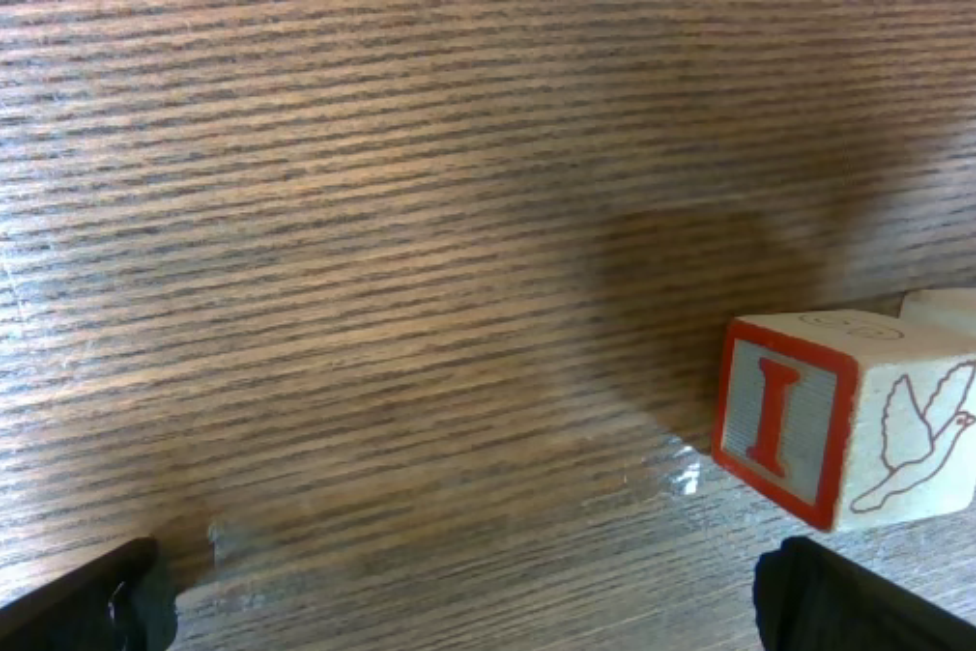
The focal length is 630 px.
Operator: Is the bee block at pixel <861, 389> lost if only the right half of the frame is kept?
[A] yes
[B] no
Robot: B
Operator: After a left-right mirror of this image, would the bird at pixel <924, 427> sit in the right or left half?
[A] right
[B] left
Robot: B
